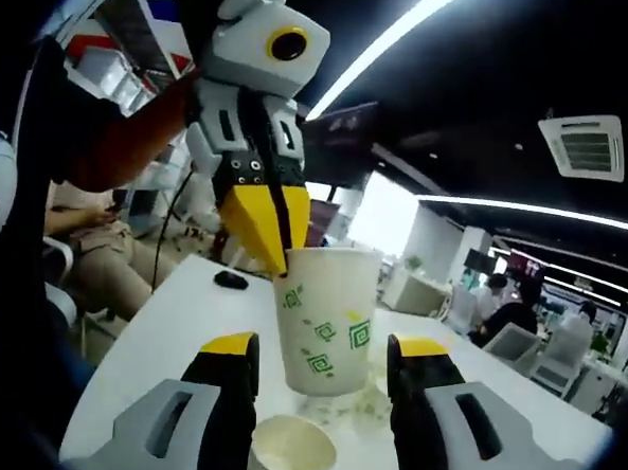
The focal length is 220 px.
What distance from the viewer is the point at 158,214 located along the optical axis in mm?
3058

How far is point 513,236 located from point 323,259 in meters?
6.648

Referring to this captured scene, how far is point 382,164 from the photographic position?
191.84 inches

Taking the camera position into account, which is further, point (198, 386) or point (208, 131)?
point (208, 131)

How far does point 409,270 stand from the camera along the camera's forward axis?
14.063ft

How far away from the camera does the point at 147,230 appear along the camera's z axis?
7.810ft

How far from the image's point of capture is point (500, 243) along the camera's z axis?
472.4 cm

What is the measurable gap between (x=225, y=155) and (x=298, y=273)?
0.266 feet

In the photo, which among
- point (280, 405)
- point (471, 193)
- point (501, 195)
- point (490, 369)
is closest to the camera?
point (280, 405)

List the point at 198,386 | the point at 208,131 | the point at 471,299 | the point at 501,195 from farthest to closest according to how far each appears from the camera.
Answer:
1. the point at 501,195
2. the point at 471,299
3. the point at 208,131
4. the point at 198,386

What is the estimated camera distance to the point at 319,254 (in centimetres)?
12.0

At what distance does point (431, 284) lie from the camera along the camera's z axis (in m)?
3.625

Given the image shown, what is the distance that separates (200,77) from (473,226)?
22.781 ft

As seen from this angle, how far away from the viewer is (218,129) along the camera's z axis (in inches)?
4.68

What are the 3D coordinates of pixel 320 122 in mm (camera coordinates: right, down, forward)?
(29, -566, 1027)

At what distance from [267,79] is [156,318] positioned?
15.73 inches

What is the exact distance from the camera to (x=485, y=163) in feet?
8.804

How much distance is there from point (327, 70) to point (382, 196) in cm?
355.9

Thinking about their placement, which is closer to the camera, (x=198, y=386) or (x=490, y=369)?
(x=198, y=386)

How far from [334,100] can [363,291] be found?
3.139 metres

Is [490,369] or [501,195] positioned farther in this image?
[501,195]

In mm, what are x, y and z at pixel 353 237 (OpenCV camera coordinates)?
(929, 61, 5274)

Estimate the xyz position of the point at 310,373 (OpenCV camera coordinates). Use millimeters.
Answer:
(-3, 85, 119)
